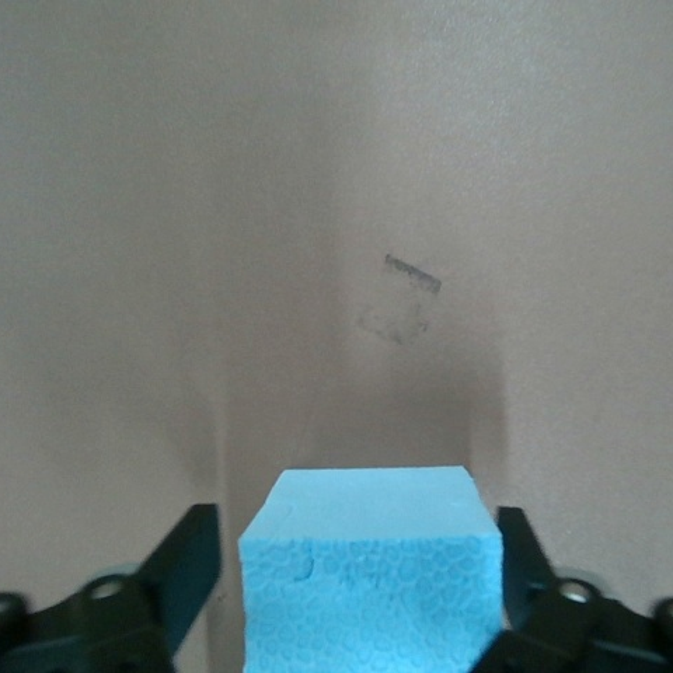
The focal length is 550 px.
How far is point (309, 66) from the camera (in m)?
0.171
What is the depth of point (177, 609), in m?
0.124
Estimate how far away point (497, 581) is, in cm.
11.7
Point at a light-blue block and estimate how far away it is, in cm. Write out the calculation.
Pixel: (373, 567)
Opposite edges: (243, 569), (501, 569)
Size in the image = 501 - 243 = 258 px
Physical size ≈ 5.5 cm
Depth = focal length · physical size / size in the image = 550 · 5.5 / 258 = 11.7 cm
